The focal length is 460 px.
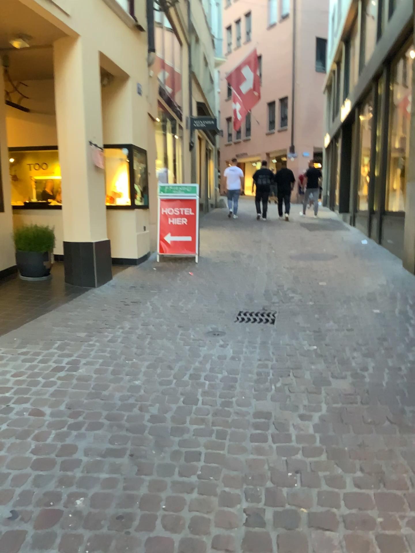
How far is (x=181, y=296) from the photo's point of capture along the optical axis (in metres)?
4.91

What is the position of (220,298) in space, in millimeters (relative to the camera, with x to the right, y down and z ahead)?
(146, 292, 4832)

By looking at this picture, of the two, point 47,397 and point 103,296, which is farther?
point 103,296

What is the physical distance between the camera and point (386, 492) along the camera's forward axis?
5.94 ft

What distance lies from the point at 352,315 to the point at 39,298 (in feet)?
10.2

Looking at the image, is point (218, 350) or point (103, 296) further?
point (103, 296)

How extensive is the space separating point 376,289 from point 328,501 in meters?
3.48

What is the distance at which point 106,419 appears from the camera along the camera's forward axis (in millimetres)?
2418

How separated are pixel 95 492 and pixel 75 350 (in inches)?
63.7

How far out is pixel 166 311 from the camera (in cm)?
436

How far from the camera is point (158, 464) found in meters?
2.04

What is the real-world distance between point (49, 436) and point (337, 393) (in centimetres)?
158

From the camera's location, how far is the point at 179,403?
260 centimetres

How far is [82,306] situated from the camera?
14.6 ft

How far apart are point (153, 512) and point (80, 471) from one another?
427mm

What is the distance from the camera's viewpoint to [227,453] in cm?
213

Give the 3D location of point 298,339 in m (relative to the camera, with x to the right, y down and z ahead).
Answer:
(0.71, 0.53, 3.56)

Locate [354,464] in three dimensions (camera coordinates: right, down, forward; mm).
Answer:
(644, 845, 1995)

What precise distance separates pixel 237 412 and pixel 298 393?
411 millimetres

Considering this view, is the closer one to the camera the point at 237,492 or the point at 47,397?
the point at 237,492

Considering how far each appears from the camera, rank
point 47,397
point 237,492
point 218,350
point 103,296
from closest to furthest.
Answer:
point 237,492 < point 47,397 < point 218,350 < point 103,296

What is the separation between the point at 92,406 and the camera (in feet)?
8.37

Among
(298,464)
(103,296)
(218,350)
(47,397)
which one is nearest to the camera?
(298,464)
